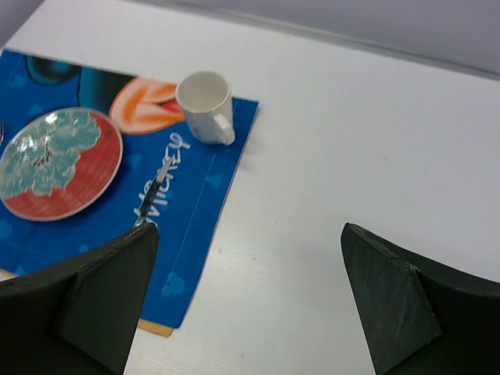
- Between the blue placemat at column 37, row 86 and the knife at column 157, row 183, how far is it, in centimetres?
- Approximately 36.2 cm.
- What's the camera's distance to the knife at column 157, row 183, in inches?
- Roughly 20.6 in.
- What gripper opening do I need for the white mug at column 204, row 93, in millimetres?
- Probably around 74 mm.
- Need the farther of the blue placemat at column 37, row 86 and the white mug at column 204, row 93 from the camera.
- The blue placemat is further.
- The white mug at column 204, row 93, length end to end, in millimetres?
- I'd put the white mug at column 204, row 93 at 115 mm.
